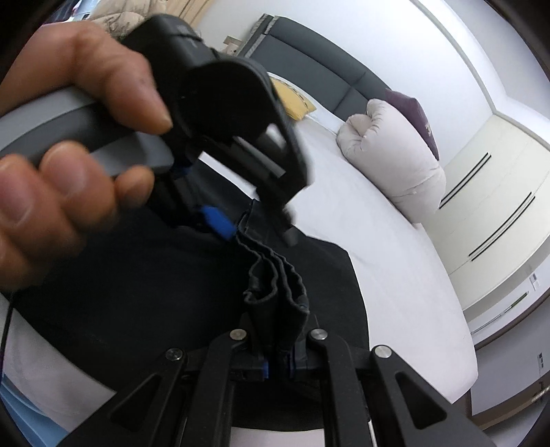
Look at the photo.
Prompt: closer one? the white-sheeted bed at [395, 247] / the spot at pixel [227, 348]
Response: The spot at pixel [227, 348]

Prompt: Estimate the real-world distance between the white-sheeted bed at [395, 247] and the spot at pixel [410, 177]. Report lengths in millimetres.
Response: Around 534 mm

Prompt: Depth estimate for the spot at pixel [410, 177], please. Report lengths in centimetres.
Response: Around 89.7 cm

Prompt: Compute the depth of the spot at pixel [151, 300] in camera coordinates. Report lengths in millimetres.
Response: Around 146 mm

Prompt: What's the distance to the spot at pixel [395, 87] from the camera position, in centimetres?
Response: Around 148.2 cm

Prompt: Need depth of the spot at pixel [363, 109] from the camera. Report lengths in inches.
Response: Around 64.1 in

